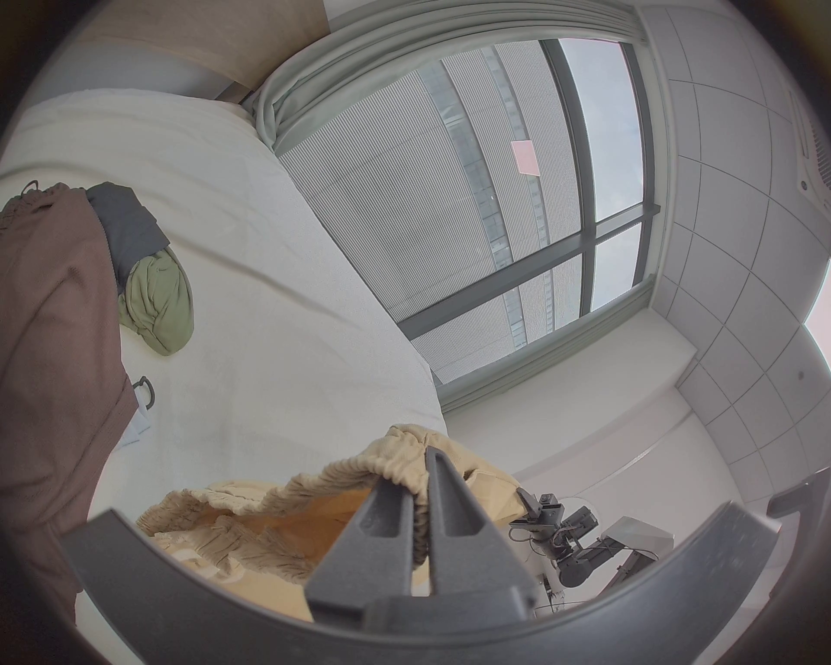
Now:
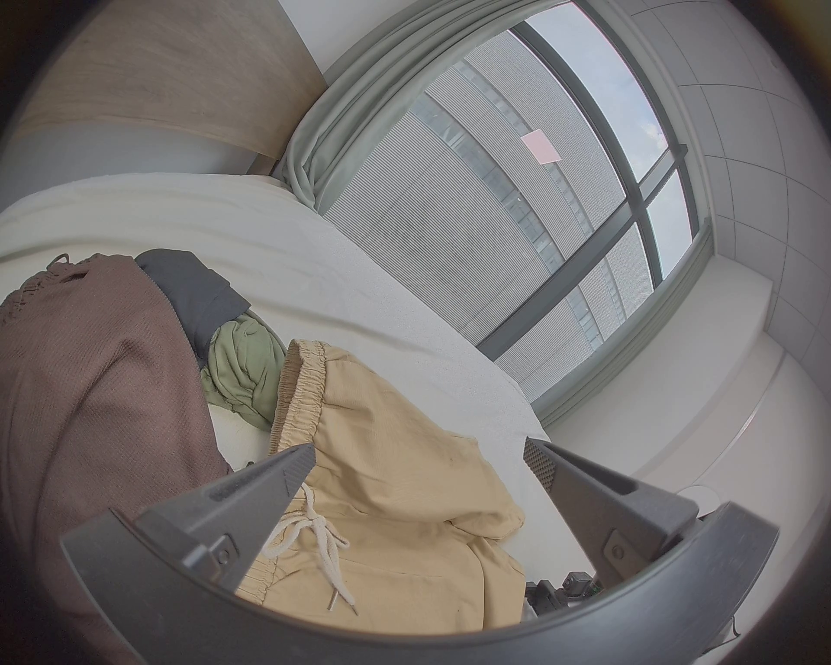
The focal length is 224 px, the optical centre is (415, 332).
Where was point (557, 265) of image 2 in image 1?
[504, 266]
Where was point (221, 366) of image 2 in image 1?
[134, 294]
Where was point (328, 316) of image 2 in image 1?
[243, 262]
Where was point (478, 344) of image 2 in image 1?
[401, 321]
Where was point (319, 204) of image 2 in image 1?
[278, 144]
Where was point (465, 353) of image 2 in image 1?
[380, 327]
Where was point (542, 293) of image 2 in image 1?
[477, 289]
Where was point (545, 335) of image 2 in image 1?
[469, 328]
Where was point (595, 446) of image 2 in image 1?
[494, 439]
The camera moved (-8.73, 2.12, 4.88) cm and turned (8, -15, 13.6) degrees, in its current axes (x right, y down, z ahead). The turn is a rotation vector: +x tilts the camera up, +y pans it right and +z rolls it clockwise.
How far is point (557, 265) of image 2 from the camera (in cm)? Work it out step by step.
Match in image 1: (504, 266)
Lens distortion: too large to triangulate
Depth by eye ~ 131.5 cm
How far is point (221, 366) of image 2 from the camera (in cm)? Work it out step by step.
Match in image 1: (134, 294)
Lens distortion: too large to triangulate
Depth by eye ~ 17.3 cm
